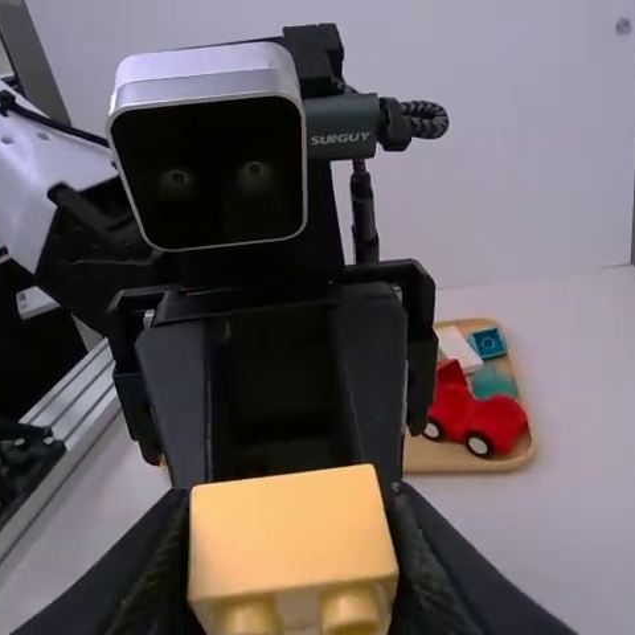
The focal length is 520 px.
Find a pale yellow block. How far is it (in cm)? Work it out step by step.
Pixel: (291, 549)
Endpoints: (191, 549), (393, 549)
Span in pixels = 393 - 191 = 202 px
Physical span: about 3.2 cm
Distance from the camera = focal length * physical span / span in pixels = 520 * 3.2 / 202 = 8.2 cm
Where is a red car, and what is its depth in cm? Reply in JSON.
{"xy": [488, 426], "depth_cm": 46.5}
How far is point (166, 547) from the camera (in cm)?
7.5
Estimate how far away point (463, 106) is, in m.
0.687
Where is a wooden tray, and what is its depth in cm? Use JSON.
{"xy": [426, 457], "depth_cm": 48.5}
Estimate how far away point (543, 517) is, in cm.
40.4
